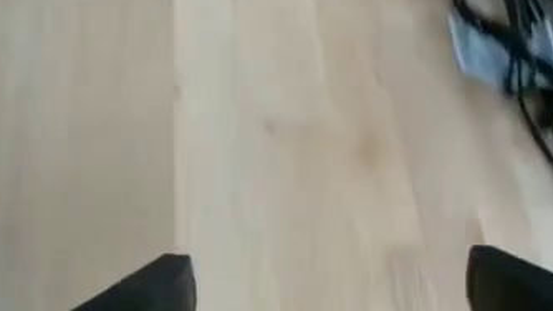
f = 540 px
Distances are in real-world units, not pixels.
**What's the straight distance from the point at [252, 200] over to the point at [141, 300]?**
They're about 18.5 cm apart.

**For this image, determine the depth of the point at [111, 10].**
27.9 cm, roughly.

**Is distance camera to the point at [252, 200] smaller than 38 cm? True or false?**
true

